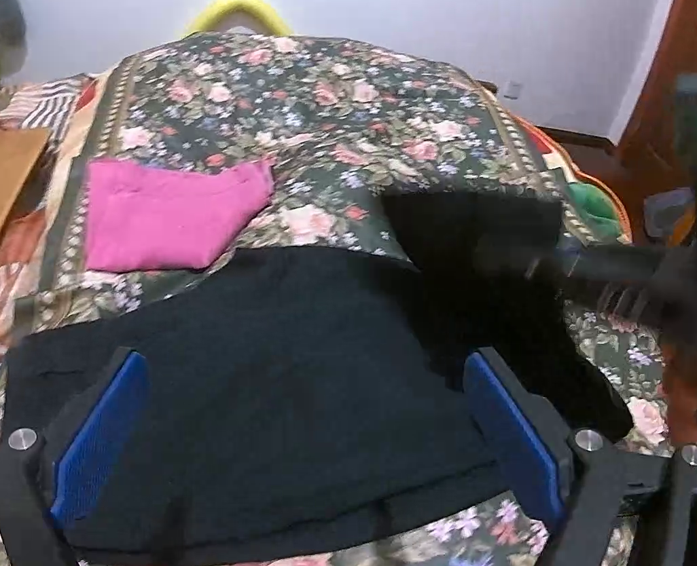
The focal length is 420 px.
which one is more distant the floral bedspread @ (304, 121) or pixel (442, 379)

floral bedspread @ (304, 121)

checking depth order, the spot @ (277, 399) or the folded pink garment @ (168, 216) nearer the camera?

spot @ (277, 399)

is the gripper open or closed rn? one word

Open

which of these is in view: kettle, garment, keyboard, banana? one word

Garment

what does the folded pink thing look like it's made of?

Soft fabric

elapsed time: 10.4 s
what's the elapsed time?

The elapsed time is 10.4 s.

